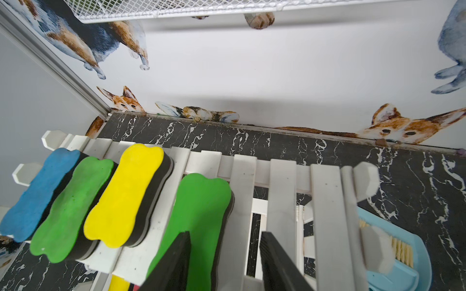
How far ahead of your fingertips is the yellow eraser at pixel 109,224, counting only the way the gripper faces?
approximately 0.015 m

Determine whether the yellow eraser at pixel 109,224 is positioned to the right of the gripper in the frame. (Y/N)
N

